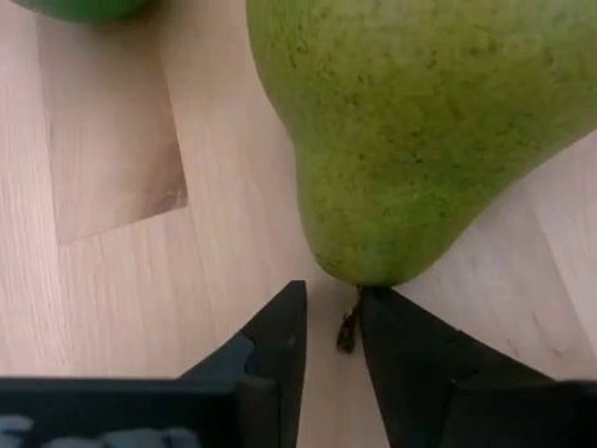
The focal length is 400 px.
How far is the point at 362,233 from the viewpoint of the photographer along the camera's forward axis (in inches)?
3.04

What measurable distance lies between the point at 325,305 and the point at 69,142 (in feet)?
0.30

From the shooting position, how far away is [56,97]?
0.414 feet

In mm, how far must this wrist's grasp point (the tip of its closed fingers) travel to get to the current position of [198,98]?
69

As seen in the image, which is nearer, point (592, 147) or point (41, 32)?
point (592, 147)

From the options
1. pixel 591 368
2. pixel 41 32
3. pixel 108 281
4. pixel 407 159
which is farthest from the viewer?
pixel 41 32

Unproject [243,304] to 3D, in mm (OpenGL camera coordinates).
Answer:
(-14, -21, -105)

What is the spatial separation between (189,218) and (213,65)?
47 millimetres

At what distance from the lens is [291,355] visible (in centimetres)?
6.8

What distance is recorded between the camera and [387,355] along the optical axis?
83mm

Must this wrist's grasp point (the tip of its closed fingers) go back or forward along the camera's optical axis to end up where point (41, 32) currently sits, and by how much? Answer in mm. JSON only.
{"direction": "forward", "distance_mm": 23}

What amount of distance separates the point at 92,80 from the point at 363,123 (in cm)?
10.3

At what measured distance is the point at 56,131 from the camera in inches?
4.87

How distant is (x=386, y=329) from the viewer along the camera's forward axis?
83 mm

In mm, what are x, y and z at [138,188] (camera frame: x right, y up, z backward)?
(-46, 10, -116)

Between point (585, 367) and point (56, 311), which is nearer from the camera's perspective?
point (585, 367)

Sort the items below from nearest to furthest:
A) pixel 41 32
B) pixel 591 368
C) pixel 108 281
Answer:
pixel 591 368 < pixel 108 281 < pixel 41 32

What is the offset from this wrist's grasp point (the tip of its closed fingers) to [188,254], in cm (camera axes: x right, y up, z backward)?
(-3.9, 1.1, -0.1)

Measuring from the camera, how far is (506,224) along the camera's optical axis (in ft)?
0.32

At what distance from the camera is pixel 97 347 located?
10.8 centimetres

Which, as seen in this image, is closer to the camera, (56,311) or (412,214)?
(412,214)

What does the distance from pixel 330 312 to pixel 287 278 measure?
1.4cm

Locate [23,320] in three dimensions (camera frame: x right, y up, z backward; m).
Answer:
(-0.079, -0.028, -0.113)

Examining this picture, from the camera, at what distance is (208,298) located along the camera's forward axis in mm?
107

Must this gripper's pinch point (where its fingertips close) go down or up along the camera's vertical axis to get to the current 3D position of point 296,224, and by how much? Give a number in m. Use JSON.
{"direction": "up", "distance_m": 0.019}

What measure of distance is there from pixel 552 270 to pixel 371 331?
46 mm
